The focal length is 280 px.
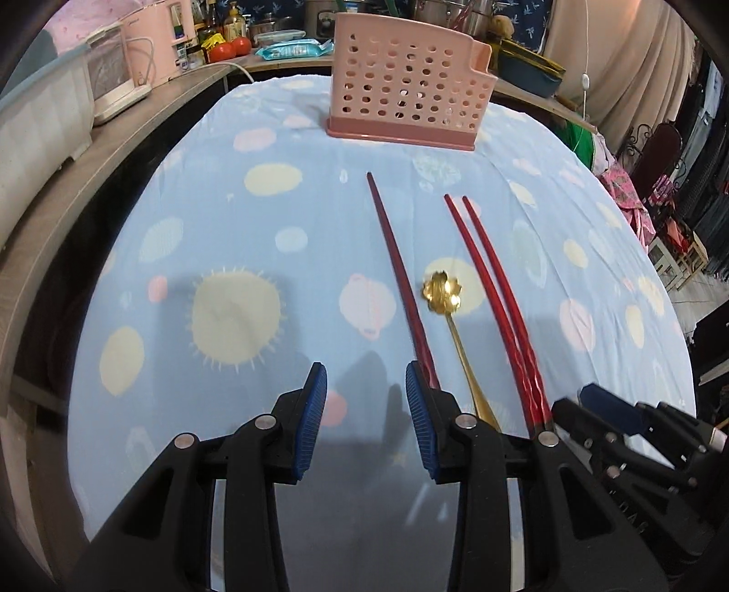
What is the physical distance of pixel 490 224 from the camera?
226 mm

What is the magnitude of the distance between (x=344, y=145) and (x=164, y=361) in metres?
0.260

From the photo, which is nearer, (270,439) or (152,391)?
(270,439)

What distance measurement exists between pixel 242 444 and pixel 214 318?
0.364 feet

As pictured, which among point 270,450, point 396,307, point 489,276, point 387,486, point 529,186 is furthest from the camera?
point 529,186

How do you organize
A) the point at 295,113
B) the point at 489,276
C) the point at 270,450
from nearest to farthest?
the point at 270,450, the point at 489,276, the point at 295,113

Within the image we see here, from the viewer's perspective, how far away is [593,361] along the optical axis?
164mm

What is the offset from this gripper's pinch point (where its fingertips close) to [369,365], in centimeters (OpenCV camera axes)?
(0.3, 0.4, 2.3)

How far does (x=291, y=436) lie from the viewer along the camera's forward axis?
7.5 centimetres

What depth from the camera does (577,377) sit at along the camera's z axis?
15.7 centimetres

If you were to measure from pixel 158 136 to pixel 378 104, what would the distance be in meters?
0.320

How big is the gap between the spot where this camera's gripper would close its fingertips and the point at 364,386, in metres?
0.022

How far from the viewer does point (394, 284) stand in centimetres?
18.3

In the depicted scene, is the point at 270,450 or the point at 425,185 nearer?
the point at 270,450

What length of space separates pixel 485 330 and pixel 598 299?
14.6cm

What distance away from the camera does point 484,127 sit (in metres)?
0.357

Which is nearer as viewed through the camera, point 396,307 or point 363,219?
point 396,307

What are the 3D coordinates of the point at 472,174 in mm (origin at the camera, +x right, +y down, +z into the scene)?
(116, -130, 265)

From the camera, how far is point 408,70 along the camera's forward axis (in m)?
0.215

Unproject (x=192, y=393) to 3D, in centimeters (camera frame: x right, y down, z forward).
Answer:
(-9.8, 5.6, 13.1)

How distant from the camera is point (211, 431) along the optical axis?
0.122 metres

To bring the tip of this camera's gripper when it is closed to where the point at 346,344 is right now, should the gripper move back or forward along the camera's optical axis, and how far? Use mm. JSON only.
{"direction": "forward", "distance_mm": 28}

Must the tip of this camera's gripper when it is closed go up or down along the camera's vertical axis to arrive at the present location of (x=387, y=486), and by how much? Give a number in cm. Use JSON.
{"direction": "down", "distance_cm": 6.3}

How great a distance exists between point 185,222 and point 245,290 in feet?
0.321

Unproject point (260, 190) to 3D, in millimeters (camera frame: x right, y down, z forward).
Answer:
(-90, -92, 220)

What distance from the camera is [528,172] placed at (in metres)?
0.293

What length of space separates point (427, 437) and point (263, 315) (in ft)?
0.392
